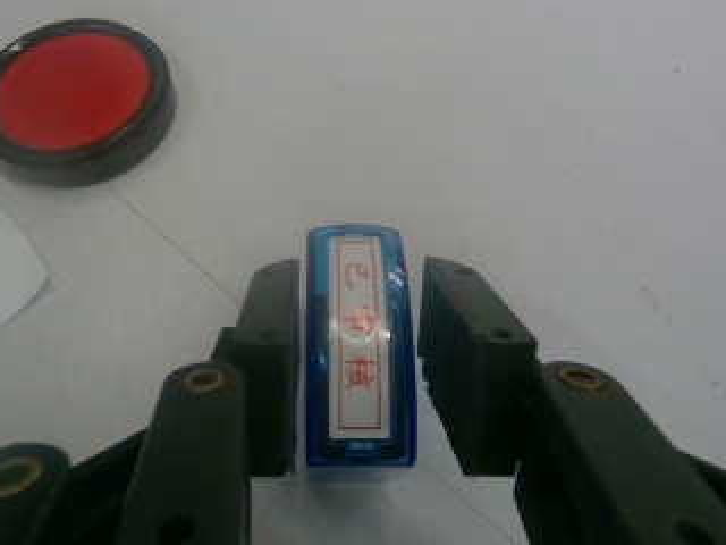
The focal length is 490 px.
camera range to pixel <121, 237> (cm) ... 15.5
the blue stamp near <359, 341> depth estimate (cm) ... 8.6
pixel <534, 112> depth from viewpoint (cm) ... 18.8
